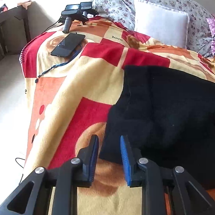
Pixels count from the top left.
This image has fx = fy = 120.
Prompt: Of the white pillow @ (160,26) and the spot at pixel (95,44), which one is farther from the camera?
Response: white pillow @ (160,26)

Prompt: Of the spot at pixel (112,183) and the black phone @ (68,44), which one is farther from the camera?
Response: black phone @ (68,44)

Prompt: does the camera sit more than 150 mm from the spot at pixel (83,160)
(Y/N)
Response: N.

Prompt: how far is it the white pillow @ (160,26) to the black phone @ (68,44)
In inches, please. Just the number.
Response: 22.4

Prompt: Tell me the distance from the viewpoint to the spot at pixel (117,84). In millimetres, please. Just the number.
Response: 257

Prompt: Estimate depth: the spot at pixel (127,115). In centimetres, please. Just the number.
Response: 18.8

